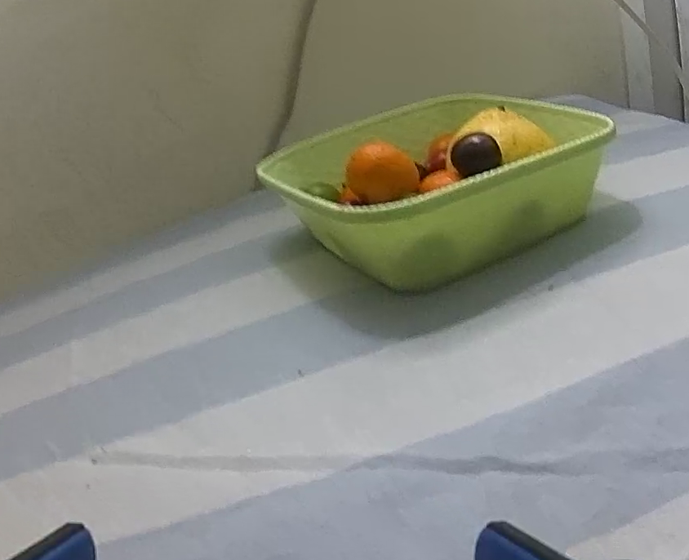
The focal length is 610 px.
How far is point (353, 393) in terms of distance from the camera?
9.93 inches

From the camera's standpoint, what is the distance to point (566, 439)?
19.4 centimetres

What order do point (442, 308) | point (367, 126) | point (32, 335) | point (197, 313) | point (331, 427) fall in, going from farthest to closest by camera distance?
point (367, 126), point (32, 335), point (197, 313), point (442, 308), point (331, 427)

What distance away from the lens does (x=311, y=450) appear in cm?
22.8

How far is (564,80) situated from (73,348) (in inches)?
21.13

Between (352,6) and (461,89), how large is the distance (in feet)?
0.44

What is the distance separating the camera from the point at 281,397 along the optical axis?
263 millimetres

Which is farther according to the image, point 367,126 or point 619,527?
point 367,126

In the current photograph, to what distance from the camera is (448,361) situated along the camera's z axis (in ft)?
0.84

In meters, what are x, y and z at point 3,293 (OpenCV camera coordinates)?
(-0.328, 0.002, 0.526)

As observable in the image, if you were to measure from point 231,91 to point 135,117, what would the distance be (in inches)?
3.43

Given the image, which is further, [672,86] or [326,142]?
[672,86]

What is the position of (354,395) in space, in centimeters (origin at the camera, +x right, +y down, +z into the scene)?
(0.4, 4.8, 25.2)

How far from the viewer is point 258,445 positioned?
23.7cm

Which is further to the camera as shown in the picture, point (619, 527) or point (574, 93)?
point (574, 93)

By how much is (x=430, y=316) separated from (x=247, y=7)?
1.152 ft

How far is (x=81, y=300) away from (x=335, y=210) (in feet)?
0.81

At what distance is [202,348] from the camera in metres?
0.32

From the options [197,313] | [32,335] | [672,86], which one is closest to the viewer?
[197,313]

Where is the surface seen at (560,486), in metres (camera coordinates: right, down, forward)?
(0.070, 0.063, 0.178)

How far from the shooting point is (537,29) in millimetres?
569

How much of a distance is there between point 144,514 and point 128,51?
40.9 centimetres

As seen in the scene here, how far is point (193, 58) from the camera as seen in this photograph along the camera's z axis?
0.50 m
